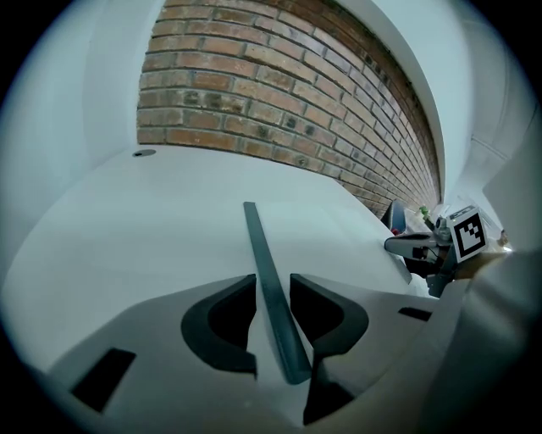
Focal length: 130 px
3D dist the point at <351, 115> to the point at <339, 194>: 35 centimetres
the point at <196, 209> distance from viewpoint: 15 centimetres
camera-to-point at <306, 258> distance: 15 centimetres
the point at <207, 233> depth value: 13 centimetres
